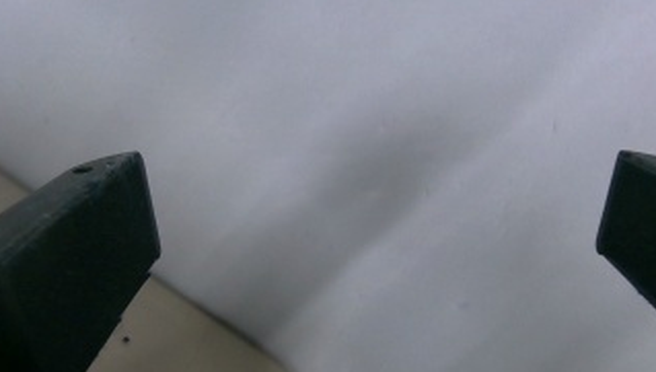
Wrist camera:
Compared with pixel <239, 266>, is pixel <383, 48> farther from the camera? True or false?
False
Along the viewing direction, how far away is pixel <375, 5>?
12.9 cm
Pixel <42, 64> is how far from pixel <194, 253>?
7.7 cm
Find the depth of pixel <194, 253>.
16.1 cm
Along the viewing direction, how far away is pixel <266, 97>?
14.1 cm
